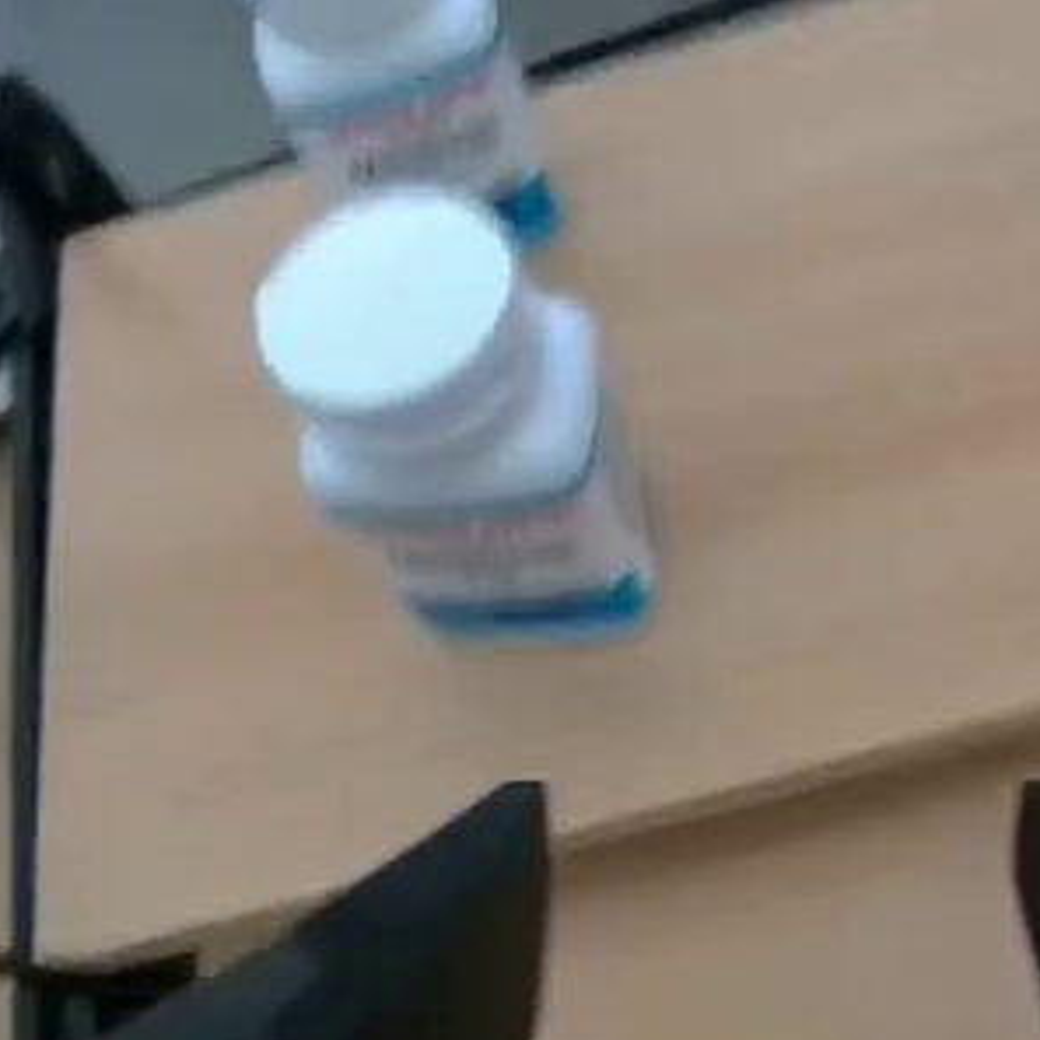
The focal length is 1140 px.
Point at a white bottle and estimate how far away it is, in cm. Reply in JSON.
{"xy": [432, 362], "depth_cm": 16.4}
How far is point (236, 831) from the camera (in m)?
0.223
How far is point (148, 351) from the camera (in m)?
0.279
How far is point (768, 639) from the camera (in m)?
0.220
